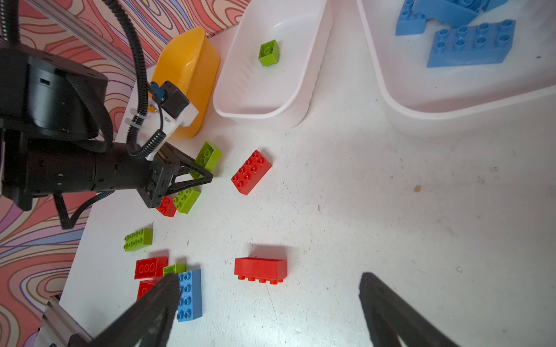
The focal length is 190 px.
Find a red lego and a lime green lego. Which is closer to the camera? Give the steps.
Red lego: pixel (250, 174), depth: about 30.7 cm
Lime green lego: pixel (269, 53), depth: about 35.7 cm
Comparison: 30.7 < 35.7
Answer: red lego
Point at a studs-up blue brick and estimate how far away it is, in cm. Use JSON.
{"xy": [477, 45], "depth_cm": 20.1}
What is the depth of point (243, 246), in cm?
29.8
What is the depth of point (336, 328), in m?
0.213
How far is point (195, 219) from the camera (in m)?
0.363
